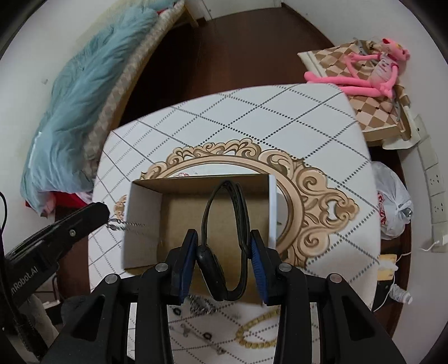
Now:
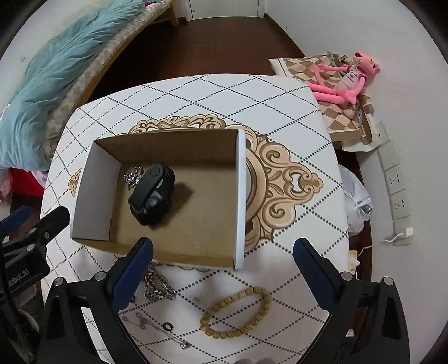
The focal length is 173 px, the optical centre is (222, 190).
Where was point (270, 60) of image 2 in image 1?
[299, 55]
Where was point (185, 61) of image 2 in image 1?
[214, 63]
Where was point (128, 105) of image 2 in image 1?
[162, 131]
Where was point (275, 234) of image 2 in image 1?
[308, 262]
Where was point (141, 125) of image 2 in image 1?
[177, 153]
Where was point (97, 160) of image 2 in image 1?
[138, 198]
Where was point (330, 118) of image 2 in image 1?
[368, 114]
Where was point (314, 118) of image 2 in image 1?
[351, 133]
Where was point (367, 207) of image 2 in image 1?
[408, 210]
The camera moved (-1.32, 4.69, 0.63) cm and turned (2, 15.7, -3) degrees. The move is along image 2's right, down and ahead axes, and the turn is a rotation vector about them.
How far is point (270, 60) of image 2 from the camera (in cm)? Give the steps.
In image 1: (299, 55)
Lens distortion: too large to triangulate
Estimated depth ≈ 60.7 cm
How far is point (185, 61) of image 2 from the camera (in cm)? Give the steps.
In image 1: (214, 63)
Lens distortion: too large to triangulate
Estimated depth ≈ 95.6 cm
